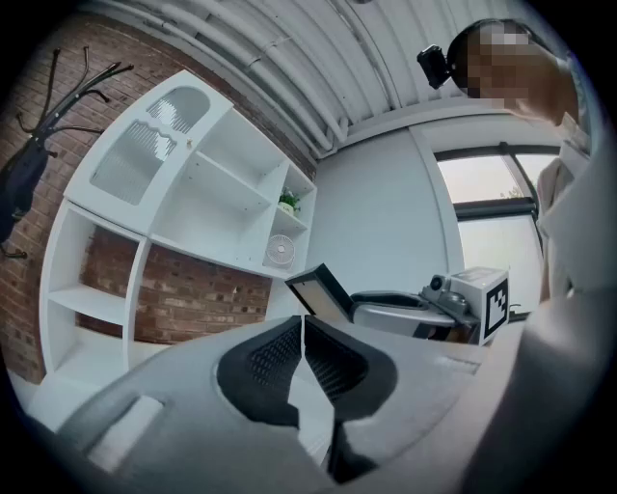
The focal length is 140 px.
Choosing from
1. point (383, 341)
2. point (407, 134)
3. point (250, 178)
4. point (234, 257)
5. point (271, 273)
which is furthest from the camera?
point (407, 134)

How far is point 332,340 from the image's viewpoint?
0.259 feet

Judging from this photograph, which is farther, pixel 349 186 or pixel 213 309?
pixel 349 186

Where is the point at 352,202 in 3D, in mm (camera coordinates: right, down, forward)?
(369, -357, 1144)

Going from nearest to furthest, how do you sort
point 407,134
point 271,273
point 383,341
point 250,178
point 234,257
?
point 383,341 → point 271,273 → point 234,257 → point 250,178 → point 407,134

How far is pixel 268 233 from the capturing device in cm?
63.7

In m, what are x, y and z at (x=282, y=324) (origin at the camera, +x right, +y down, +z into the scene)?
(-0.018, 0.057, 0.096)

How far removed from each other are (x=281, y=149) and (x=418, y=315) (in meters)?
1.47

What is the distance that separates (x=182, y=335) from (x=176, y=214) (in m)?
0.58

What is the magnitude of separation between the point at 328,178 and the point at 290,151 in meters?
0.46

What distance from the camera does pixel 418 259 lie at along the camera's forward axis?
0.75 metres

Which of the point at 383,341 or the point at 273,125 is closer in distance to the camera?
the point at 383,341

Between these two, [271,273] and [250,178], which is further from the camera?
[250,178]

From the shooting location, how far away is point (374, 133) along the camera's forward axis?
113.6 centimetres

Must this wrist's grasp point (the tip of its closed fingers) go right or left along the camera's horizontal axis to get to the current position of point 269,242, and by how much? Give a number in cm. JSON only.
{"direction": "left", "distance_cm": 19.6}

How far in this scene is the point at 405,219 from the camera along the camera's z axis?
861mm

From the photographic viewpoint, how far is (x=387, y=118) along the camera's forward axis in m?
1.01

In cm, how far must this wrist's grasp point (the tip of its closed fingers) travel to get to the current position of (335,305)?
3.8

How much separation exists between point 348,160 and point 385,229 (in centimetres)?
85.4

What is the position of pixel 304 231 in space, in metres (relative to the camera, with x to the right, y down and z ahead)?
(-0.021, -0.088, 0.888)

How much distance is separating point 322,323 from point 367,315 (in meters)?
0.05

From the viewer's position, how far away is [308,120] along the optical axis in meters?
1.01

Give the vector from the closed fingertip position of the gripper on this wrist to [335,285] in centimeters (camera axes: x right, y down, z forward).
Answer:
(2.0, -1.3, 3.3)

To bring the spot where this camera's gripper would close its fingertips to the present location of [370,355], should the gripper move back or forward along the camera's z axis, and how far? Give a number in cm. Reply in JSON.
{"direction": "back", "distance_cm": 5.2}

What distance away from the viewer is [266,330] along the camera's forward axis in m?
0.09

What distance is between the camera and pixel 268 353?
0.238 ft

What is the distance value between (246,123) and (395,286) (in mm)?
1195
